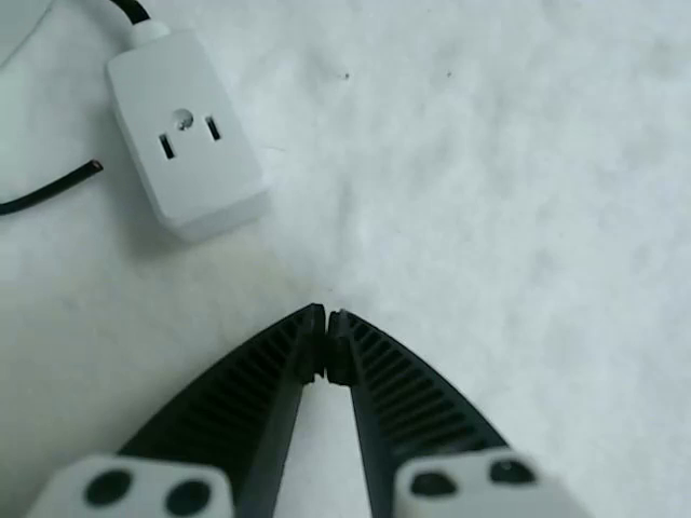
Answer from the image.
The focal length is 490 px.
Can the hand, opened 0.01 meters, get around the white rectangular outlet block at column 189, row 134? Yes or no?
No

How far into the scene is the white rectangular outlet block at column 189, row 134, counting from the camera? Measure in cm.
12.5 centimeters

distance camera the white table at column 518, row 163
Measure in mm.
147 millimeters

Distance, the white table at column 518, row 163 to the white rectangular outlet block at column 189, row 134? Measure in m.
0.094 meters

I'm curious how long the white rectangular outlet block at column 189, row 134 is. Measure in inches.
2.1 inches

